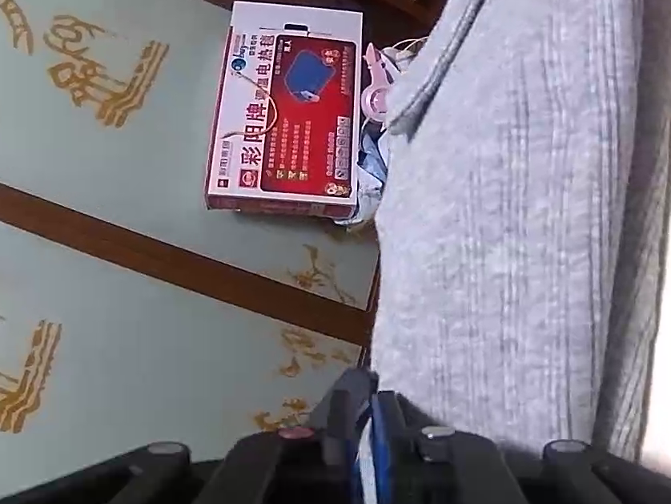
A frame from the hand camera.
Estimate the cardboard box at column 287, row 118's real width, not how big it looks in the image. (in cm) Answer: 33.0cm
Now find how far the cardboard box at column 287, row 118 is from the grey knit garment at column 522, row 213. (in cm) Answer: 123.8cm
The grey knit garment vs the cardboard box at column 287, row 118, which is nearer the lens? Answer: the grey knit garment
